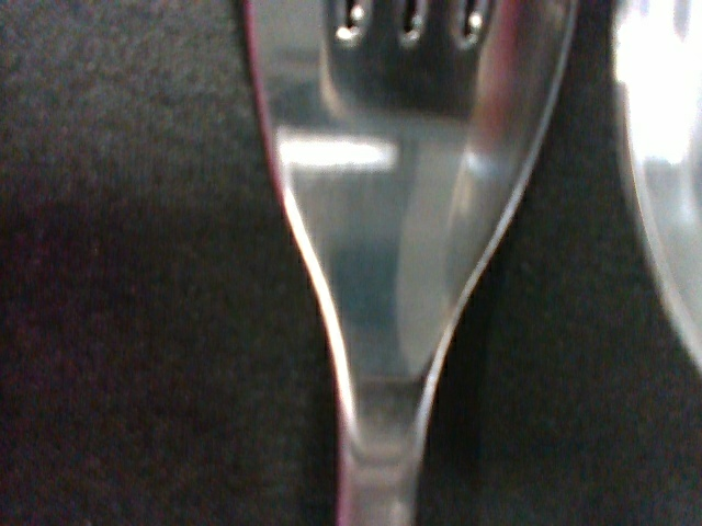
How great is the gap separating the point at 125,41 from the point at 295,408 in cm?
3.8

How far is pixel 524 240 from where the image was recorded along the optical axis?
62 mm

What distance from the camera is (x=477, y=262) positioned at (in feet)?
0.20

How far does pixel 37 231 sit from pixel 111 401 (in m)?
0.02

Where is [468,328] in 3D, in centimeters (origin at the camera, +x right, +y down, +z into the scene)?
(1.1, 0.6, 6.2)

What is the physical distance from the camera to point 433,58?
0.06 metres

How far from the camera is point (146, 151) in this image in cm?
6.3

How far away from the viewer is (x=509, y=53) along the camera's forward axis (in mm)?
60

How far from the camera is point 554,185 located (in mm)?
62

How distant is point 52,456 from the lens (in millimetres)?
63

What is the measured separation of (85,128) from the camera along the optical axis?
2.47 inches

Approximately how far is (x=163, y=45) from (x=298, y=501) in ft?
0.14

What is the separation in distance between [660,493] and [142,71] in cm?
6.2

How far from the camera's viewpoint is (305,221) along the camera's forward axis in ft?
0.20

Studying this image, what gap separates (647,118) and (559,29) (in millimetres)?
12

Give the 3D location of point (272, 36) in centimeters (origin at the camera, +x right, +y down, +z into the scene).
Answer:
(-0.7, -2.1, 6.1)

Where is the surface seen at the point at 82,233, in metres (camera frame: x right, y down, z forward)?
(-0.025, -0.003, 0.063)
